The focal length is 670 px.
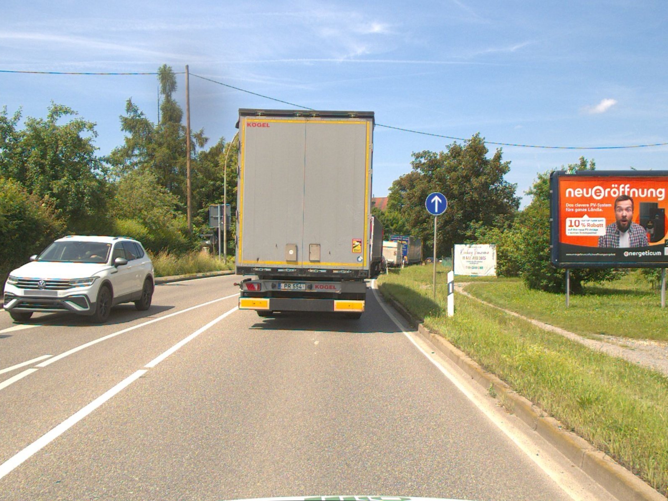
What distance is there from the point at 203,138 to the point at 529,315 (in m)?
36.0

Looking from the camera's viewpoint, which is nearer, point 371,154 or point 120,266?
point 371,154

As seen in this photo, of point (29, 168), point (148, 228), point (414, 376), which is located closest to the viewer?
point (414, 376)

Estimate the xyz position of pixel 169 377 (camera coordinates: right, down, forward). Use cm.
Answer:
(-196, 144, 799)

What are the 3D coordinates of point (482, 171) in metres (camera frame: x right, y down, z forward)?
(9.86, -4.99, 45.09)

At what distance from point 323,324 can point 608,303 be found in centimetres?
1122

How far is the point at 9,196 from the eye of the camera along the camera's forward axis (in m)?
19.8

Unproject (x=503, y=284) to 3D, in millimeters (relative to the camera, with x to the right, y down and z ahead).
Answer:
(7876, 1496, 31439)

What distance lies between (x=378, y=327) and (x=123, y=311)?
17.8 ft

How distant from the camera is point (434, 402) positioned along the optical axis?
6.86 m

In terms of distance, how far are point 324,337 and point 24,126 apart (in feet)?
55.2

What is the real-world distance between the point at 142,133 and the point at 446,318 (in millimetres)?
38255

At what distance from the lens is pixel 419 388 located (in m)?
7.62

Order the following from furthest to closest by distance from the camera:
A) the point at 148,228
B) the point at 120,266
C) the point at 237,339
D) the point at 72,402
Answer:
1. the point at 148,228
2. the point at 120,266
3. the point at 237,339
4. the point at 72,402

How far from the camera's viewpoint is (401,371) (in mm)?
8612

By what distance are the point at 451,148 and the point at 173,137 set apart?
19.9 meters

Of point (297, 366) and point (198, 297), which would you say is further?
point (198, 297)

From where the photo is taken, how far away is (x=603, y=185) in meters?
20.8

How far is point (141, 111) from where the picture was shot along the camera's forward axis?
47584 millimetres

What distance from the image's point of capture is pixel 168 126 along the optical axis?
47.8 metres

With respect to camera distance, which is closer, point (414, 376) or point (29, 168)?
point (414, 376)

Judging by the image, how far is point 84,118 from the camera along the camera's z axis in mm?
24903

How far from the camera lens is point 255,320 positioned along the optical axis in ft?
47.0
